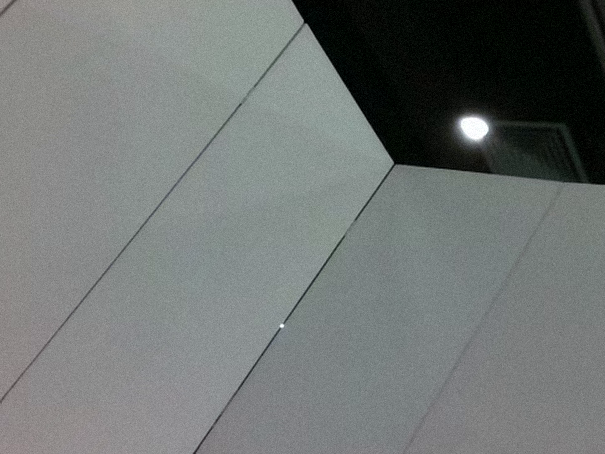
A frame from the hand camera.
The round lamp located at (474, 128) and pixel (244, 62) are 2.30m apart.
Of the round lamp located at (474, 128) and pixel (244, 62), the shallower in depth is pixel (244, 62).
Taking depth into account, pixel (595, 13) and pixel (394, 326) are 1.67m apart.
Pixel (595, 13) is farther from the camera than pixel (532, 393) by 1.39m.
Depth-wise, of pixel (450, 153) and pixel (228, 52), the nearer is pixel (228, 52).
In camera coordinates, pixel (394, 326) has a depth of 1.34m.
